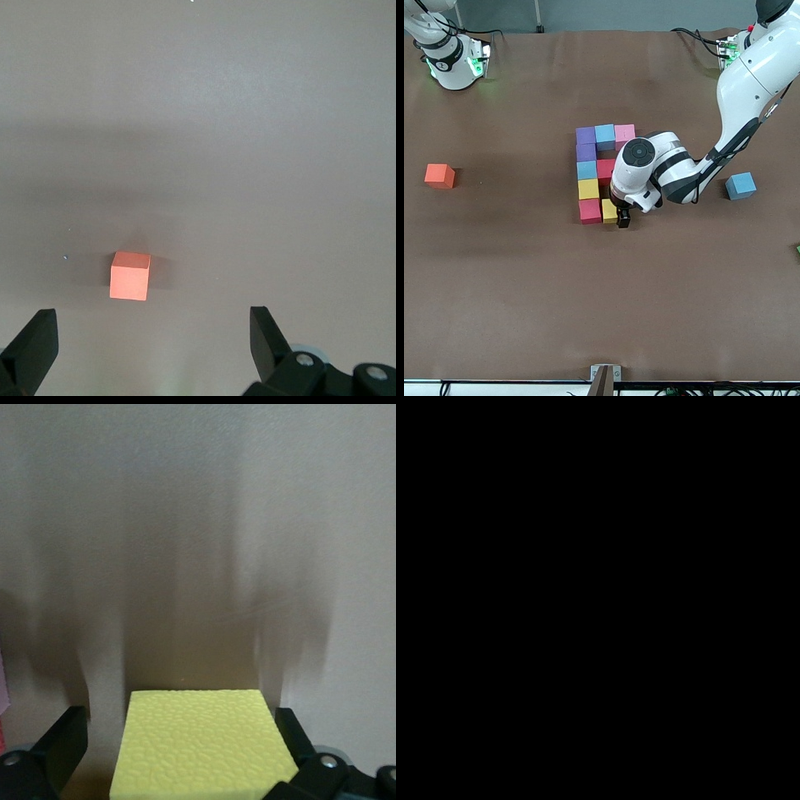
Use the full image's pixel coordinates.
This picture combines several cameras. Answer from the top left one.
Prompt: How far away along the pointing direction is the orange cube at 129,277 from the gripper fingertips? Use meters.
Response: 0.370 m.

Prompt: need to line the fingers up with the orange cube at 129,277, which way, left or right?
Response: Left.

